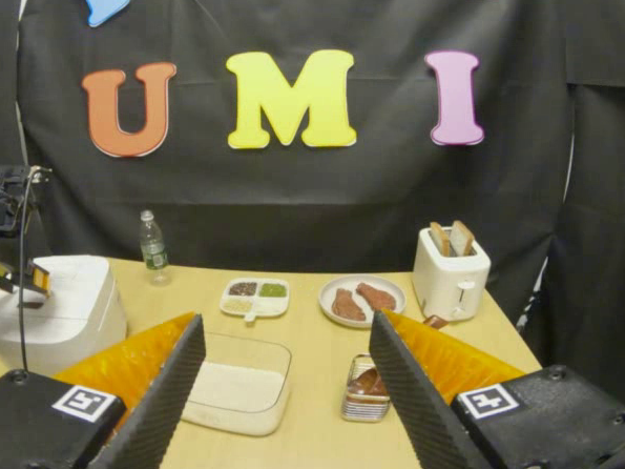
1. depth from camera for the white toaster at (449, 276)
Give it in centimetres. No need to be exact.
Depth: 63 cm.
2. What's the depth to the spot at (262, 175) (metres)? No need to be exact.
It's roughly 0.92 m from the lens.
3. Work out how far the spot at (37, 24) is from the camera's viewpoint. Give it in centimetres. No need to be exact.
I'd estimate 62 cm.
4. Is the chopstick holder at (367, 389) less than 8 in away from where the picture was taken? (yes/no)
no
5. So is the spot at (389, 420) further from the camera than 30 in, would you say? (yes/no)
no
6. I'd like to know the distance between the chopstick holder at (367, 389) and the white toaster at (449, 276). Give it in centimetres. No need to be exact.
Looks like 30 cm.
